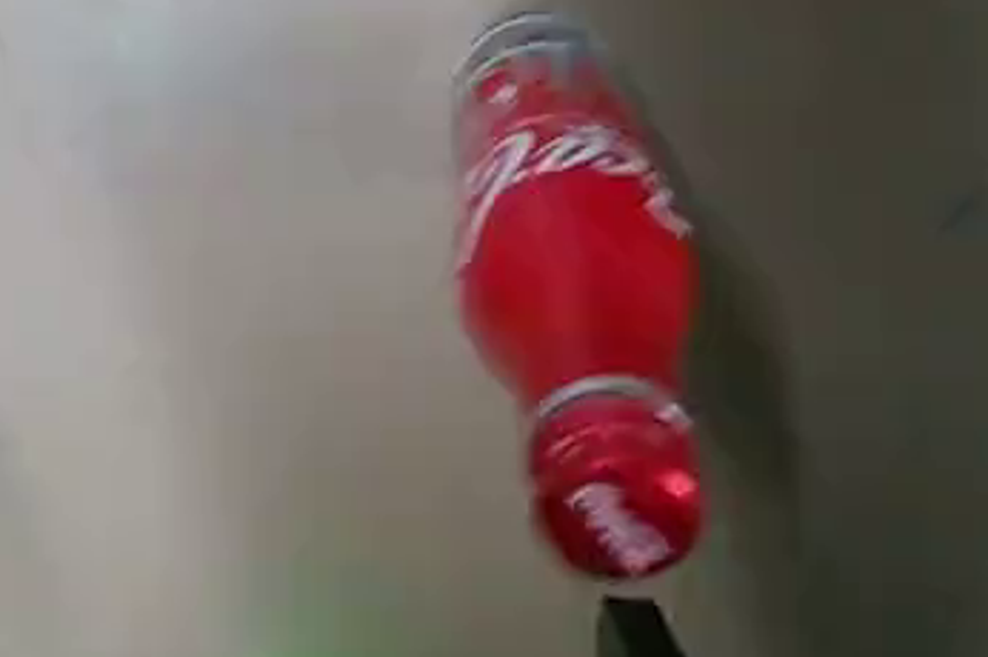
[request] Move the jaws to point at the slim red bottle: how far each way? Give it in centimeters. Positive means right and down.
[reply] 5.3, -4.4
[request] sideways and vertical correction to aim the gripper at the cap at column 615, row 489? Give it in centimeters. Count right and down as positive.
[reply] 5.2, -1.1
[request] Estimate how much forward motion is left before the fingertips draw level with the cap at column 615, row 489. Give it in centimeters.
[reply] 2.2
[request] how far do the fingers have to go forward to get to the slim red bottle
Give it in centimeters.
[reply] 7.1
